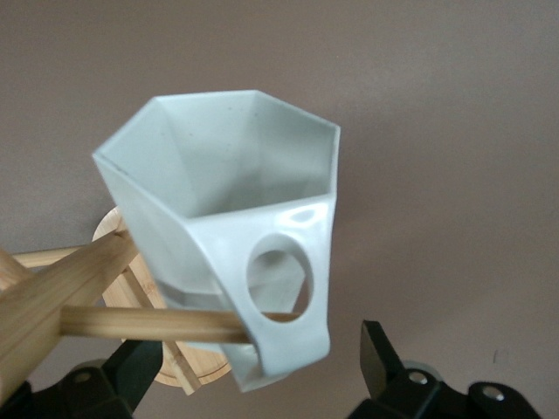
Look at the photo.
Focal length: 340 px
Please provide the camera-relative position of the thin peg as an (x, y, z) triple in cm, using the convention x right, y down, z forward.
(-4.4, 3.6, 11.2)
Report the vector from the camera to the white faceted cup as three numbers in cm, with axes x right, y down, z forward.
(-3.1, -1.7, 19.5)
